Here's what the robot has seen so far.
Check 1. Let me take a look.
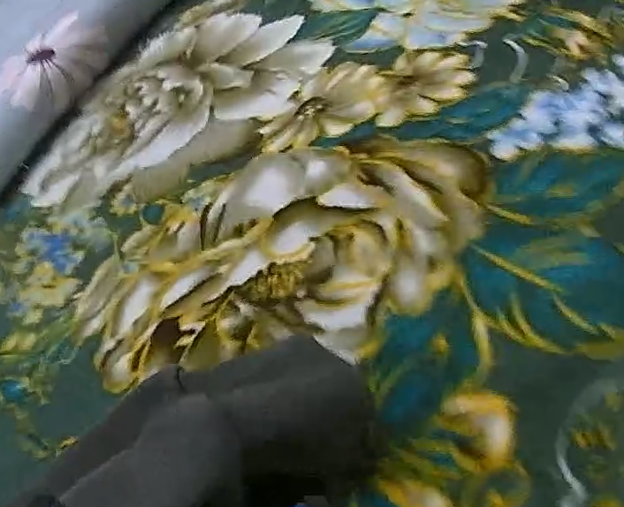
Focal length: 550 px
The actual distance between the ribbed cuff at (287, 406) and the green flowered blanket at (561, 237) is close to 15 centimeters.
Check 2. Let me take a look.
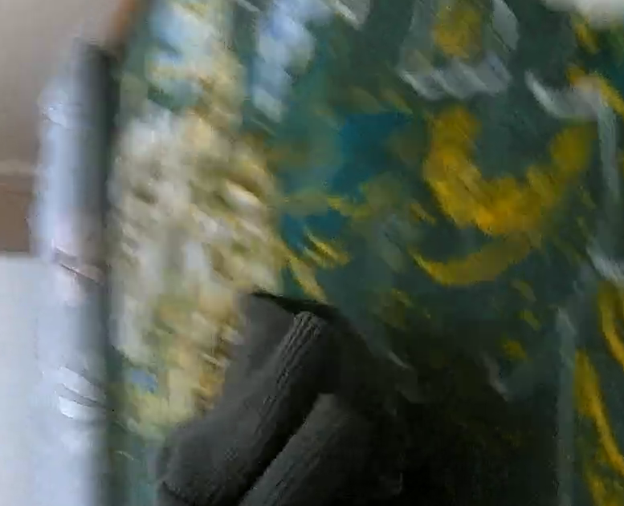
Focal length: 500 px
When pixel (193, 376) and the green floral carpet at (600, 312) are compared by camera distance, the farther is pixel (193, 376).
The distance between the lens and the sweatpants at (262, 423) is 10 centimeters.
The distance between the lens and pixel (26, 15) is 160 centimeters.
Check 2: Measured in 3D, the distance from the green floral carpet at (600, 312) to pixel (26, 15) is 214 centimeters.
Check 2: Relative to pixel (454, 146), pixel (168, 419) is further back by 23 centimeters.
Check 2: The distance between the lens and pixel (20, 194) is 260 centimeters.
